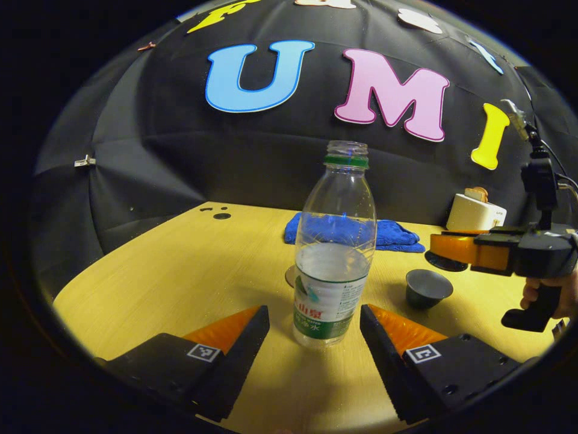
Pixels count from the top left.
Prompt: what is distance of the spot at pixel (226,223) to the camera
Roughly is fine. Tell me briefly.
Response: 49 cm.

Prompt: Estimate the camera's range to the wooden table at (165,289). Roughly is fine. Tell me briefly.
Response: 23 cm.

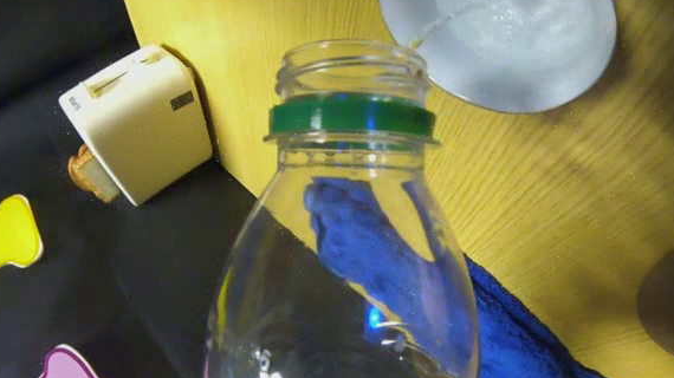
Prompt: what is distance of the spot at pixel (435,363) to the camera
Roughly is fine. Tell me briefly.
Response: 6 cm.

Prompt: Estimate the camera's range to the spot at pixel (593,138). Roughly is fine. Tell me briefly.
Response: 12 cm.

